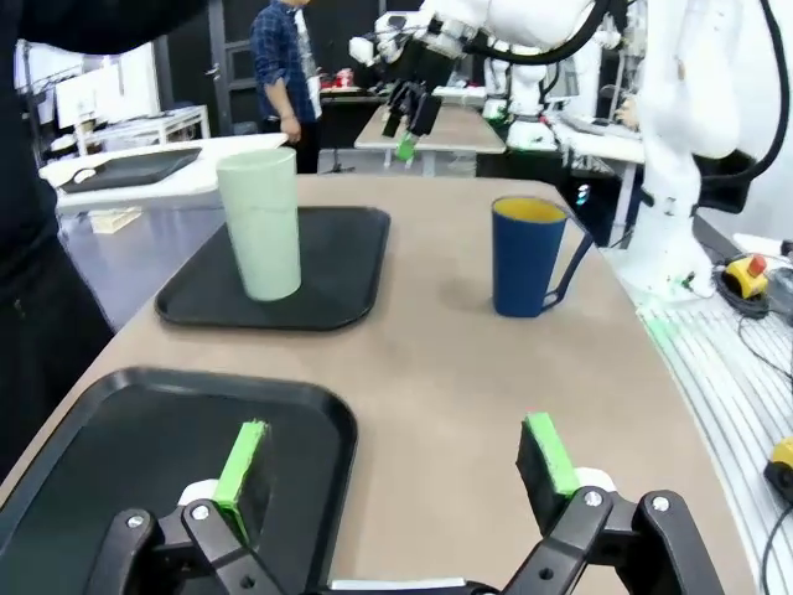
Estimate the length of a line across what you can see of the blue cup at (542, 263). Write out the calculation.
True size ≈ 12.2 cm
Opposite edges: (542, 200), (542, 311)
Size in pixels = 311 - 200 = 111 px
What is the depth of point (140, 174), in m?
1.024
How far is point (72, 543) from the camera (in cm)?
22.8
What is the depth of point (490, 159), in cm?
181.6
